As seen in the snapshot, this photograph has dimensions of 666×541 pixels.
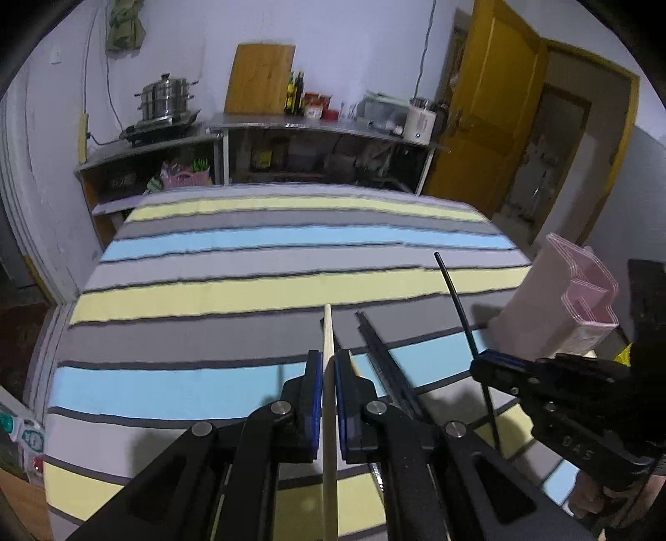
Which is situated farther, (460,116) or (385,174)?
(385,174)

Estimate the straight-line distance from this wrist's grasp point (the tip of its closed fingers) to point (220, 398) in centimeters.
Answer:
10.9

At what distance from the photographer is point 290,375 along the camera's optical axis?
202 millimetres

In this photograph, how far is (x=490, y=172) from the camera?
1405 mm

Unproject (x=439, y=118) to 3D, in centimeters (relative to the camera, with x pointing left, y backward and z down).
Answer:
(-55.7, -99.7, -87.6)

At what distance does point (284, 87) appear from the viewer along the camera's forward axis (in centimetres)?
101.4

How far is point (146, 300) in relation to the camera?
222 mm

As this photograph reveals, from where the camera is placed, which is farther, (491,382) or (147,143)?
(147,143)

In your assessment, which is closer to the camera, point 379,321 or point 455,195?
point 379,321

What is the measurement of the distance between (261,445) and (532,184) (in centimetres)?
422.3

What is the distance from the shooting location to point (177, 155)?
86.8 cm

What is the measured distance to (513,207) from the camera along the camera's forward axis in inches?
108.64

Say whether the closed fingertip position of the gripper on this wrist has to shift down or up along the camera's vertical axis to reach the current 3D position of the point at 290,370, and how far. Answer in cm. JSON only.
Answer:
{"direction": "down", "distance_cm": 3.2}

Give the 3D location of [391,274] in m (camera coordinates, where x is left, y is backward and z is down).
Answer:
(-0.075, -0.310, -0.020)

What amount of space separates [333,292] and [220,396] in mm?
157

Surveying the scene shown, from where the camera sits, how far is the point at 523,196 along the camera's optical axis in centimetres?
271.6

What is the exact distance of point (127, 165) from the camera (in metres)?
0.819

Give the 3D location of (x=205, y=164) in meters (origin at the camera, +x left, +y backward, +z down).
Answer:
(0.534, -0.910, -0.546)

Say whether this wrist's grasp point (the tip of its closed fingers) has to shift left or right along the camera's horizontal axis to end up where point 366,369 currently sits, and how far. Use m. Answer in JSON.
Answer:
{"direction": "right", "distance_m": 0.032}

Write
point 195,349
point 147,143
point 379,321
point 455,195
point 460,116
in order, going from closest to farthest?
1. point 195,349
2. point 379,321
3. point 147,143
4. point 460,116
5. point 455,195

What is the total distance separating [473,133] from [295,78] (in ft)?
3.541

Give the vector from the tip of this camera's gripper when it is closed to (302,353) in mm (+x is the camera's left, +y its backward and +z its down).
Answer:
(24, -88, 20)

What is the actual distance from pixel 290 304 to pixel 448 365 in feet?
0.563

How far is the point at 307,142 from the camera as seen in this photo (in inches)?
49.19

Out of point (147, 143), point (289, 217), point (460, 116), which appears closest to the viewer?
point (289, 217)

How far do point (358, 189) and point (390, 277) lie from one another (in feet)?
0.869

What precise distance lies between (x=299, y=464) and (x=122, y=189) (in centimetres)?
135.1
